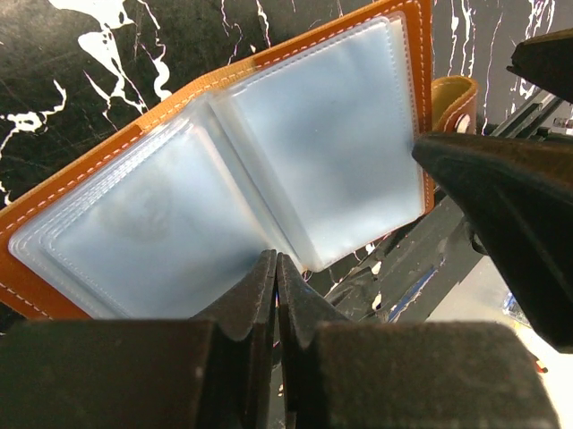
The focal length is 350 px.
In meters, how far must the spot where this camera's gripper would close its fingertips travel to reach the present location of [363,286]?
0.108

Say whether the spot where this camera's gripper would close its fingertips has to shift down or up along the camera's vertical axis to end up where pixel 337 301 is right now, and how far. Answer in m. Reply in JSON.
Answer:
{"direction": "down", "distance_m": 0.036}

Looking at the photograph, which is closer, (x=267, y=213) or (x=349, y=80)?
(x=349, y=80)

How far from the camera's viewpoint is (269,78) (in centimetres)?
11.0

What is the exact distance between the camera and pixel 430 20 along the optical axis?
11.1 cm

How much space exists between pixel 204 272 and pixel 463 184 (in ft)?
0.316

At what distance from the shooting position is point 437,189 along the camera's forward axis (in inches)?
10.38

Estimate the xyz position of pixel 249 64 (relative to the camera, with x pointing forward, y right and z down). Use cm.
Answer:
(10.9, -1.0, -4.8)

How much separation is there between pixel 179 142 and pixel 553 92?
14.5cm

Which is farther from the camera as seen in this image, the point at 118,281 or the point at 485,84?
the point at 485,84

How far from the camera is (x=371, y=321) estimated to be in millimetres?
261

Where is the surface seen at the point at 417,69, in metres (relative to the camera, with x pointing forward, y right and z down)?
(0.120, 0.048, -0.051)

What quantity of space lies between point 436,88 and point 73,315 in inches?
6.09

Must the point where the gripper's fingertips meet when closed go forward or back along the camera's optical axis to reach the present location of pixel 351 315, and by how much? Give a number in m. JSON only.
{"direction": "forward", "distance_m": 0.092}

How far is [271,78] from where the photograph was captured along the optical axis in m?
0.110

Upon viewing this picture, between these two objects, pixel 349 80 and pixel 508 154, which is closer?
pixel 508 154

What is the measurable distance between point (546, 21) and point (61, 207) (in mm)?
357

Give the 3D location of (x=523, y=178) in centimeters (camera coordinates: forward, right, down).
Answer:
(9.2, 6.5, -1.0)

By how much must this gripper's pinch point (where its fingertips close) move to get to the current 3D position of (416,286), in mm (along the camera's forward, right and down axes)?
(140, 115, 39)

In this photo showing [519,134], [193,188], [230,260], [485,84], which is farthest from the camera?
[519,134]

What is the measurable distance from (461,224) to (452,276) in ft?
0.186

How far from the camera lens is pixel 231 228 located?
132 mm

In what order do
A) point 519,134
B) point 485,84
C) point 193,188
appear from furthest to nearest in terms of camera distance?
point 519,134 > point 485,84 > point 193,188

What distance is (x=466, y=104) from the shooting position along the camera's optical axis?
12.7cm

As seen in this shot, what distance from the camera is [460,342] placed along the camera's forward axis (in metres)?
0.033

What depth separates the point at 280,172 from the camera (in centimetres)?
13.0
